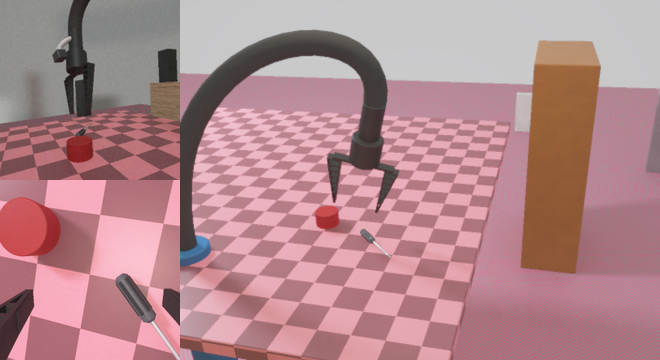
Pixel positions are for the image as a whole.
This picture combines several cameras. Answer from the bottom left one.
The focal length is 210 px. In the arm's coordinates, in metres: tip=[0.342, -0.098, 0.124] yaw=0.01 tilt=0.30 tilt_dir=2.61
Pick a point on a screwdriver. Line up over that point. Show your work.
Screwdriver: at (145, 312)
Going straight down, the gripper lands at: (112, 282)
Gap right in the image ≈ 0.033 m
Gap up in the image ≈ -0.024 m
Image right, in the arm's axes = (cos(yaw), sin(yaw)) = (cos(0.01), sin(0.01)) = (1.000, 0.010)
Image up, in the arm's axes = (-sin(yaw), cos(yaw)) = (-0.010, 1.000)
Move = gap right × image right + gap up × image up = 0.033 × (1.000, 0.010) + (-0.024) × (-0.010, 1.000) = (0.033, -0.024) m
Goal = tip + move = (0.342, -0.098) + (0.033, -0.024) = (0.375, -0.122) m
Distance to move = √(0.033² + (-0.024)²) = 0.041 m
Lined up before moving (within 0.02 m)? 0.041 ≥ 0.02, so no
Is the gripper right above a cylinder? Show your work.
Cylinder: at (28, 227)
Going straight down, the gripper lands at: (112, 282)
Gap right in the image ≈ -0.071 m
Gap up in the image ≈ 0.051 m
Image right, in the arm's axes = (cos(yaw), sin(yaw)) = (cos(0.01), sin(0.01)) = (1.000, 0.010)
Image up, in the arm's axes = (-sin(yaw), cos(yaw)) = (-0.010, 1.000)
Move = gap right × image right + gap up × image up = -0.071 × (1.000, 0.010) + 0.051 × (-0.010, 1.000) = (-0.072, 0.050) m
Goal = tip + move = (0.342, -0.098) + (-0.072, 0.050) = (0.270, -0.048) m
Distance to move = √((-0.072)² + 0.050²) = 0.088 m
Lined up (within 0.02 m)? 0.088 ≥ 0.02, so no
